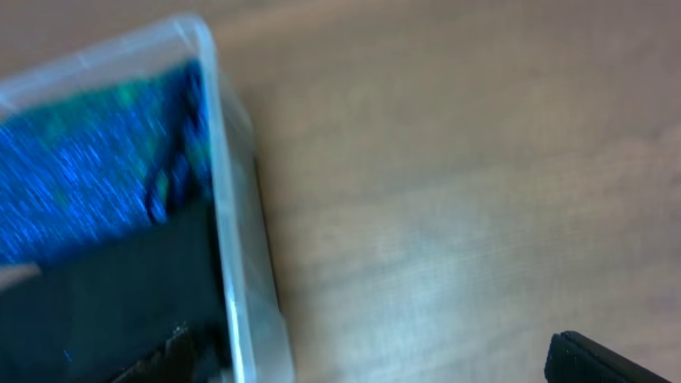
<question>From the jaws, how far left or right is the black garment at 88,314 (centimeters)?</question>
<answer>left by 20.9</answer>
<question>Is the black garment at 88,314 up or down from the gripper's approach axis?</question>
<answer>down</answer>
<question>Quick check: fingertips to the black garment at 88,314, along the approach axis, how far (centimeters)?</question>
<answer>15.0</answer>
